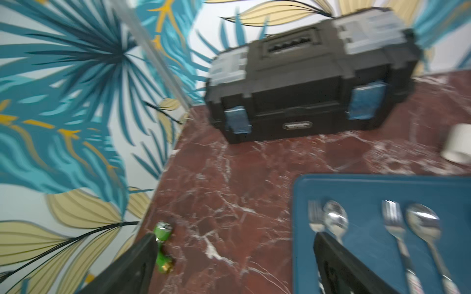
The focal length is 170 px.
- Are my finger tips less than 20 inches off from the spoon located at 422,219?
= yes
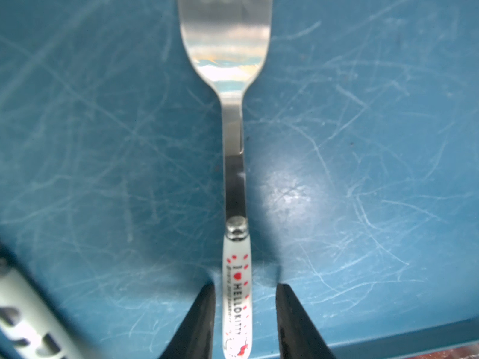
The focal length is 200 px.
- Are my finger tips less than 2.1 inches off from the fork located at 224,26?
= no
